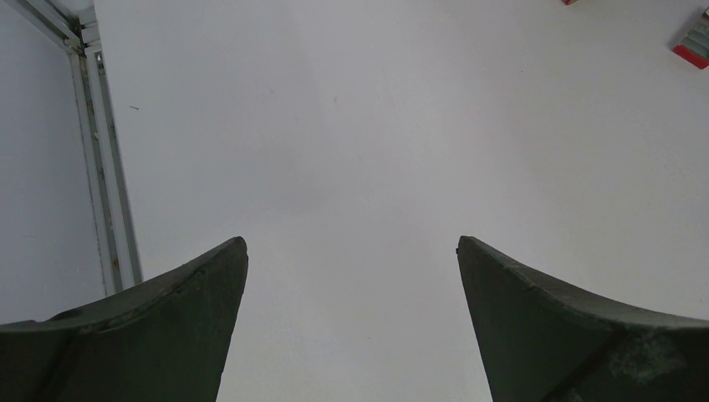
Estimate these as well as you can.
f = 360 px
(1) Depth reading at point (448, 316)?
Solution: Looks like 13.0 inches.
(2) How far is it from point (590, 260) over to point (149, 203)?
Solution: My estimate is 17.4 inches.
(3) Estimate how far from the lens point (251, 100) is.
Solution: Point (251, 100) sits about 15.8 inches away.
(4) In three-dimensional space, how far apart are point (364, 239) and point (443, 387)?
Solution: I'd say 5.9 inches.
(5) What distance is point (590, 260) from the camera at?
Solution: Its depth is about 13.4 inches.
(6) Under 6 inches from the camera, point (149, 203)?
Solution: No
